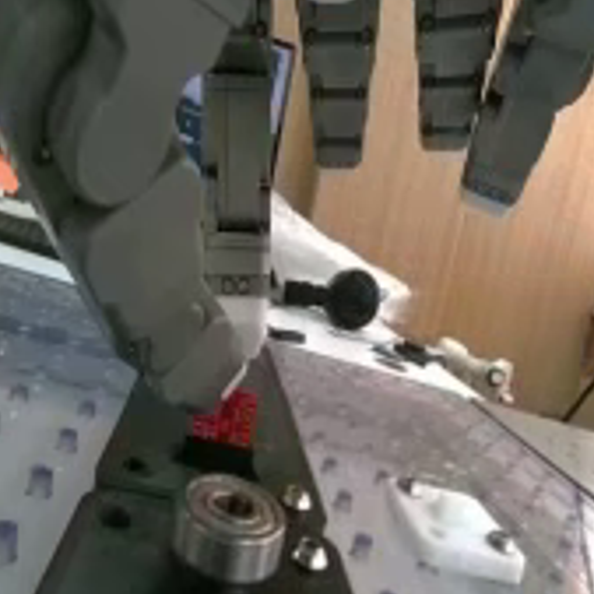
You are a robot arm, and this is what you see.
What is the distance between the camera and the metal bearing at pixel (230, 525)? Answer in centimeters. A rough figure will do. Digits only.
10
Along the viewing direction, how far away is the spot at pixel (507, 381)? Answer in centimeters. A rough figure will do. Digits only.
266
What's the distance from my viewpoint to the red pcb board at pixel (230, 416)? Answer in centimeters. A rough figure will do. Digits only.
15
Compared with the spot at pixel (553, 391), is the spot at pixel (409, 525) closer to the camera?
Yes
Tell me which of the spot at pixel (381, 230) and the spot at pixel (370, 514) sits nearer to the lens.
spot at pixel (370, 514)
